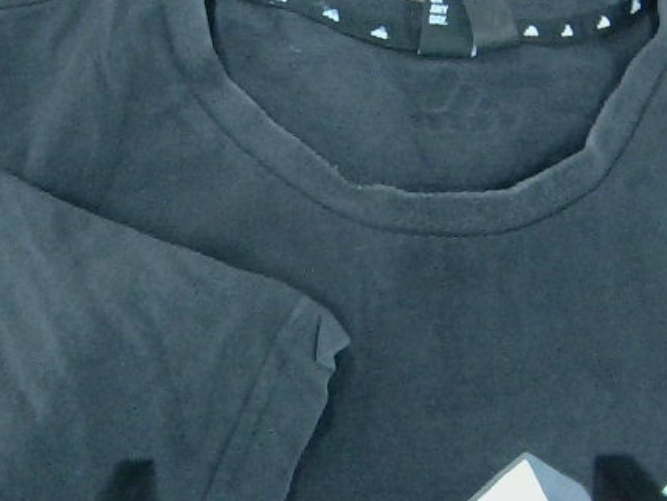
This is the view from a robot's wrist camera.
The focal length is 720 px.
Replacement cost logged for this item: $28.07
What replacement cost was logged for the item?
The logged replacement cost is $28.07.
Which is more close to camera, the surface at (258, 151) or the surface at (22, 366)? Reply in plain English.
Of the surface at (258, 151) and the surface at (22, 366), the one in front from the camera's view is the surface at (22, 366).
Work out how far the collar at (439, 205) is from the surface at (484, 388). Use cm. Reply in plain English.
The distance from the collar at (439, 205) to the surface at (484, 388) is 6.3 centimeters.
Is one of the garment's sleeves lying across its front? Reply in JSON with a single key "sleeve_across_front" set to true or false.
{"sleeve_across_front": true}
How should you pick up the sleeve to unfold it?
Pinch the sleeve gently at its hemmed edge, taking only the top layer of fabric, and draw it slowly outwards.
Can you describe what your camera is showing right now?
I'm looking down at a dark grey T-shirt with one short sleeve folded across its front. The neckline is towards the top, with a dark tape inside it that carries small white marks. A pale, angular object pokes into view at the bottom edge.
